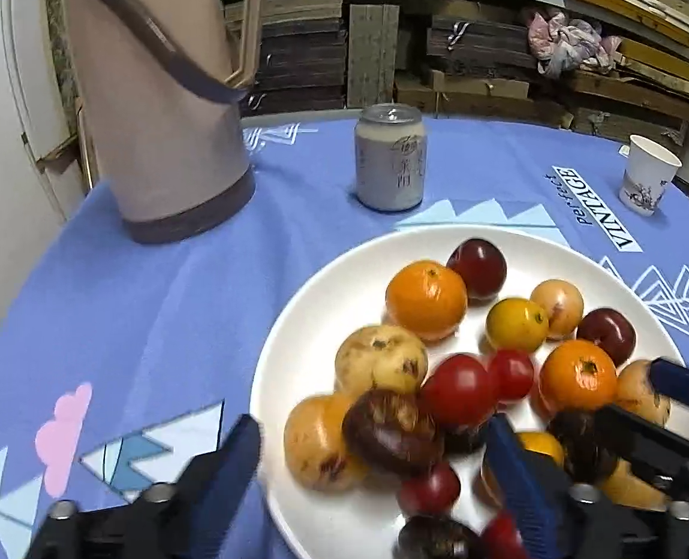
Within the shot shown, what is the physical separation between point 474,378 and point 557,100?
1412 millimetres

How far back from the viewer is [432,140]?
1.508 ft

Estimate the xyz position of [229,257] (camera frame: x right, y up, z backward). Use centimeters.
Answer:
(-9.9, 2.0, -30.9)

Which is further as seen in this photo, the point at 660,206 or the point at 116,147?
the point at 660,206

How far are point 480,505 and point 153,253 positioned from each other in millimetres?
339

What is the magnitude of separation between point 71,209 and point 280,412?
4.958ft

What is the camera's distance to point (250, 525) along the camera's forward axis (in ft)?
0.495

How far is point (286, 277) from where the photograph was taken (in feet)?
0.924

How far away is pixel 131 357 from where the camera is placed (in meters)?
0.234

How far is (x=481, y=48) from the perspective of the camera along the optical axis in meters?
1.016

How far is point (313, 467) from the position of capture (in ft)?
0.436

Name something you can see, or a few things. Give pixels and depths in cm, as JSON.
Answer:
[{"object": "drink can", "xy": [391, 157], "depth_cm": 30.0}, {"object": "tall beige thermos", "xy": [161, 82], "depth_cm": 24.0}, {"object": "red tomato", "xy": [457, 389], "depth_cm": 13.7}, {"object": "white plate", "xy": [312, 305], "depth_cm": 21.5}, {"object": "paper cup", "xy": [649, 182], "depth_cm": 31.3}]

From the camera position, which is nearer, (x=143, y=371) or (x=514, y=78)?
(x=143, y=371)

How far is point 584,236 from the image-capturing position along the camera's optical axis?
30.6 cm

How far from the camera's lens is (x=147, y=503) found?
0.202 ft

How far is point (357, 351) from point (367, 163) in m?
0.197

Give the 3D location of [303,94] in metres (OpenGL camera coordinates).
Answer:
(-0.155, 0.656, -1.187)

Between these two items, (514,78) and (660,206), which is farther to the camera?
(514,78)
